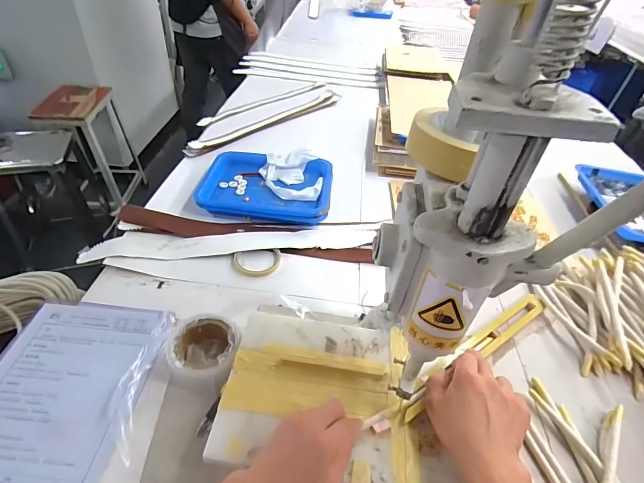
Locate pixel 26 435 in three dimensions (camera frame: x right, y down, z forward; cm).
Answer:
(-36.3, 23.7, 43.5)

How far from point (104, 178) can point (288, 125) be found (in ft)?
3.092

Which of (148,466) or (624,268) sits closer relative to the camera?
(148,466)

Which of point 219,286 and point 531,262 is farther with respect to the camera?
point 219,286

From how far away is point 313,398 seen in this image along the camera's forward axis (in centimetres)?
44.4

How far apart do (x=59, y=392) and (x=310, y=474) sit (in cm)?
36.6

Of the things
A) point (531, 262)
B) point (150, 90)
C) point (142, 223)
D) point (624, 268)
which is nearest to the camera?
point (531, 262)

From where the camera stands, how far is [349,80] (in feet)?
4.546

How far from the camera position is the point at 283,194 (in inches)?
31.55

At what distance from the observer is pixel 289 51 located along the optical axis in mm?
1676

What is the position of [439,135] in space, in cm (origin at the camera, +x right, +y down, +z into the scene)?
(10.4, -9.4, 33.1)

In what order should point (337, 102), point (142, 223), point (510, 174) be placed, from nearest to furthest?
point (510, 174)
point (142, 223)
point (337, 102)

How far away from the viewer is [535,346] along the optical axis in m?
0.528

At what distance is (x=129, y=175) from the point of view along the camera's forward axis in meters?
1.871

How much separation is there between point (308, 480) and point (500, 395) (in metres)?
0.216

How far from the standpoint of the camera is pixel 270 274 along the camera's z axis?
0.664m

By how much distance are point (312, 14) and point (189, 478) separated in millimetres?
2219

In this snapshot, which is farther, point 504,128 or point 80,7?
point 80,7

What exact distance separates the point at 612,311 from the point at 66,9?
193.1cm

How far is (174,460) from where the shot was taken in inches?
17.10

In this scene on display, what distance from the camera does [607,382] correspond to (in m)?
0.494

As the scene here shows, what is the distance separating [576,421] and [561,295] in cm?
19.6

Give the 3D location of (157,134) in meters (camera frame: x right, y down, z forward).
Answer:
(-0.945, -0.612, 2.066)
